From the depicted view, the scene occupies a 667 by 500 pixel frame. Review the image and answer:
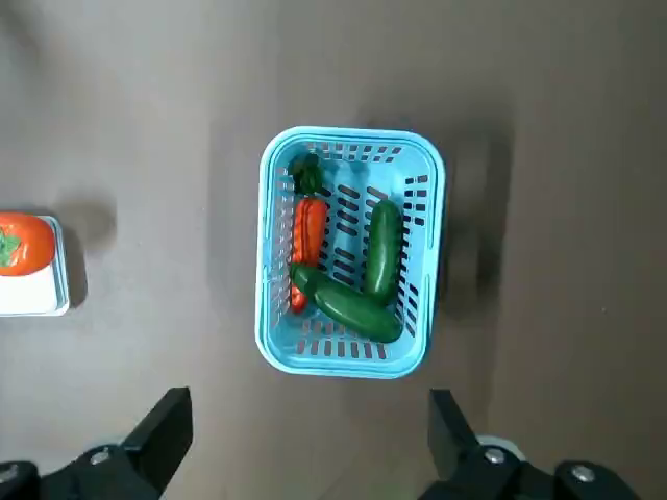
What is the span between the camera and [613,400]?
0.622 m

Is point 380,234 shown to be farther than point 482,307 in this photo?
No

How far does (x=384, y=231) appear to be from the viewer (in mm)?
553

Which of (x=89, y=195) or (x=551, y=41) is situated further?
(x=89, y=195)

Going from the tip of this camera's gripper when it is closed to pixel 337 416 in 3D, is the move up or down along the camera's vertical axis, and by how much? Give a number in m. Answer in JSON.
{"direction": "down", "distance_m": 0.203}

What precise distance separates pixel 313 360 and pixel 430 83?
407mm

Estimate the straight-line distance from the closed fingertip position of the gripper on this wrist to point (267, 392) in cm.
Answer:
50.8

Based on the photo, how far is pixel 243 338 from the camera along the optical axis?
61.5 cm

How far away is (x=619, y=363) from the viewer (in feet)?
2.014

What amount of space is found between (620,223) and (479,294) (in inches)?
8.97

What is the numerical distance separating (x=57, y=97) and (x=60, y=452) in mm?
550

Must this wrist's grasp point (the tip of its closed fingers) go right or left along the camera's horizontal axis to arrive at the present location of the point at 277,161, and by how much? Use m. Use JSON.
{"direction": "left", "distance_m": 0.054}

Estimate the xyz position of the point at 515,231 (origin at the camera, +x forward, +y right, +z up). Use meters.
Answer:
(0.589, 0.264, 0.029)

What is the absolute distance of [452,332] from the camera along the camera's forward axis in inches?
24.03

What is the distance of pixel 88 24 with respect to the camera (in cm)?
55.7

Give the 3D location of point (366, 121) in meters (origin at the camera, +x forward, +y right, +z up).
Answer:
(0.570, 0.045, 0.185)

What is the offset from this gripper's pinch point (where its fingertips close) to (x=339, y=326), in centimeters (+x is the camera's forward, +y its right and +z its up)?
(41.0, 1.5, -5.0)

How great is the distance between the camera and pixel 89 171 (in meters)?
0.584

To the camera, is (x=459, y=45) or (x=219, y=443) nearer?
(x=459, y=45)

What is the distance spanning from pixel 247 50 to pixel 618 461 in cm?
84.2

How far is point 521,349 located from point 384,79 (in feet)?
1.473

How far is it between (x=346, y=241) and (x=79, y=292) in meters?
0.412

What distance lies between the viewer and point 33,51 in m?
0.563

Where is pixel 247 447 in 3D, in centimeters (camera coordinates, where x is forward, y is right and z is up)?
(63.9, -13.9, -31.2)

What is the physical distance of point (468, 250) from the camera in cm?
59.4
